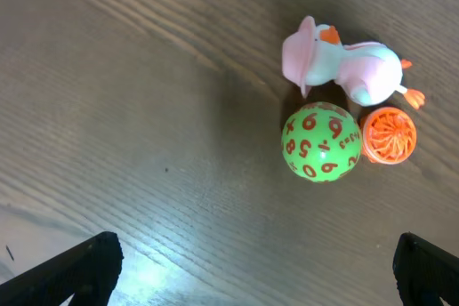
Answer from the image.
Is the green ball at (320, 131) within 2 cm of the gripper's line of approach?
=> No
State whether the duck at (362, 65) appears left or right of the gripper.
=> right
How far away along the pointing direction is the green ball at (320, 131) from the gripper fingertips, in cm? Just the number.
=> 12.6
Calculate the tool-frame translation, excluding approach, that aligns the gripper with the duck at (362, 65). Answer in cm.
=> right: 9.1 and up: 2.7
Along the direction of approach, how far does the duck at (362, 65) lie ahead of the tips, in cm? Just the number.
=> 17.3
